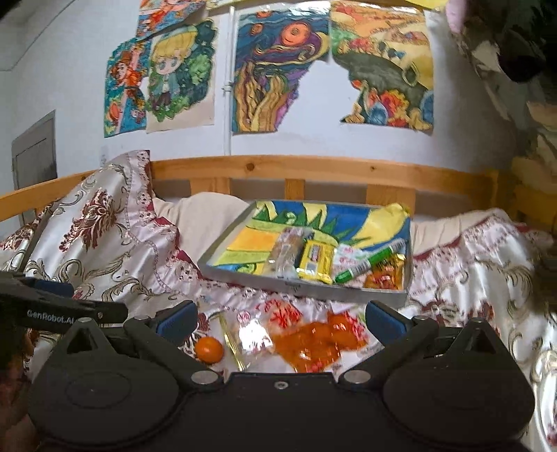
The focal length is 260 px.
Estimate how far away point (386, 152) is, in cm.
57.5
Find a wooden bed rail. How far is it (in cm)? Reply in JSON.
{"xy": [389, 181], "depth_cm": 53.1}
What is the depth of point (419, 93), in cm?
49.9
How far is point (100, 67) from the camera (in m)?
0.68
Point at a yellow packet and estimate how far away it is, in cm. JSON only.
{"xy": [316, 263], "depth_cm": 40.9}
